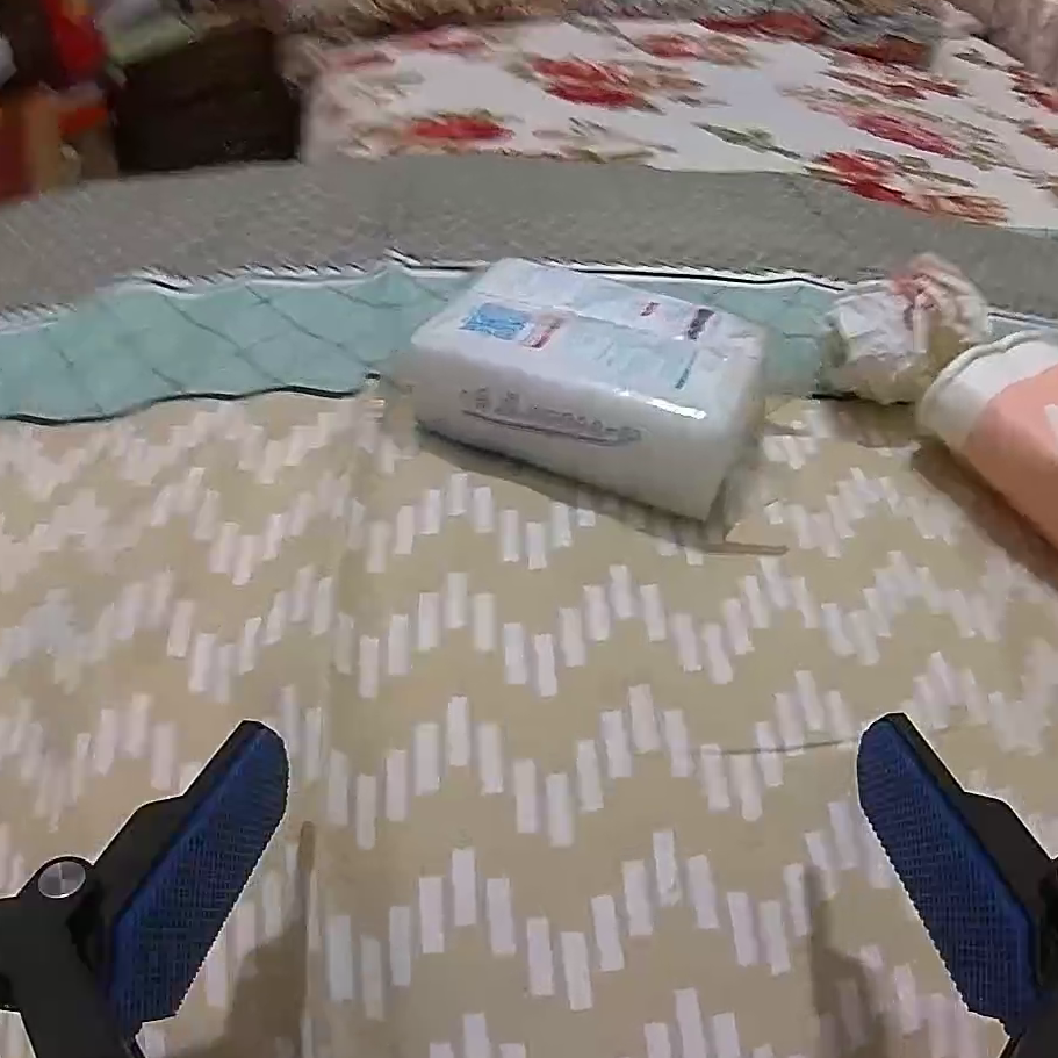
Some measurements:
distance camera the white plastic-wrapped tissue pack near (612, 386)
Say it as you would aloud.
twenty centimetres
How much length does the white plastic-wrapped tissue pack near (612, 386) have? Say it as you would aloud.
ten centimetres
